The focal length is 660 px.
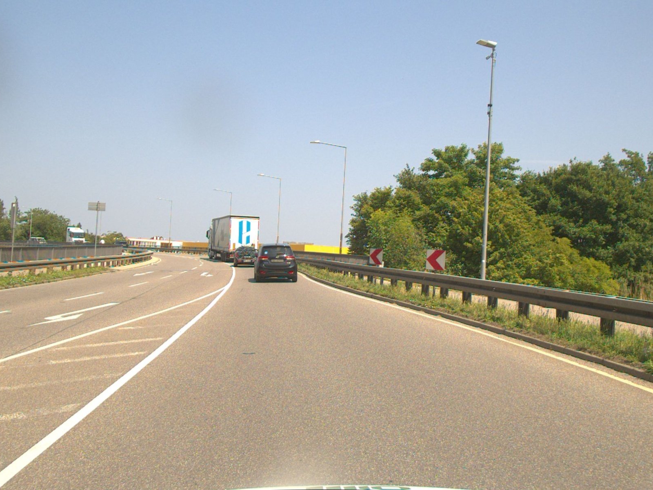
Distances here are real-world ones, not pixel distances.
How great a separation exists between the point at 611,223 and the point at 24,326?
3772 centimetres

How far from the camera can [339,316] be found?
47.5 feet

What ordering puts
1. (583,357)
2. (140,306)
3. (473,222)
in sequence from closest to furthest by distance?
(583,357) → (140,306) → (473,222)

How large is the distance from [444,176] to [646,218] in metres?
15.0

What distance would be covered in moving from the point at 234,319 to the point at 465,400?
786cm

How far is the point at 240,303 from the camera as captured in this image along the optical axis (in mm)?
17616

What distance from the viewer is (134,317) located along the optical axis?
13.9m

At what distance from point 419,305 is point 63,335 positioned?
841cm

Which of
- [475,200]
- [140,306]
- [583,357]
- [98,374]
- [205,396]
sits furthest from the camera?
[475,200]

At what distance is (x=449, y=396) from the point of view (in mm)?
6798

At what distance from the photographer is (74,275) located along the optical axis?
3002 cm

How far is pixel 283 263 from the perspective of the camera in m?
27.1

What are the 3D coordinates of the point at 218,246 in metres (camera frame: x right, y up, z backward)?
(-10.74, -0.19, -65.15)

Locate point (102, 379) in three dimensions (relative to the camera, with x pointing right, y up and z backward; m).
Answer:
(-2.54, -1.45, -7.45)

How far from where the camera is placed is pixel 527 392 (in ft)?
23.2

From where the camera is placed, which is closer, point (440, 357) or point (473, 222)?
point (440, 357)

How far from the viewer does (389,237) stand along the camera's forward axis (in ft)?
111

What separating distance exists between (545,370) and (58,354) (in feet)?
21.6

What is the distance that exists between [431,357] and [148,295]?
13377 millimetres

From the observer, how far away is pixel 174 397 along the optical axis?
22.1 feet

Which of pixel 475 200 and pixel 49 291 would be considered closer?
pixel 49 291

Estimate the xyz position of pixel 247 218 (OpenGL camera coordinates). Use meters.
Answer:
(-6.88, 2.18, -57.10)
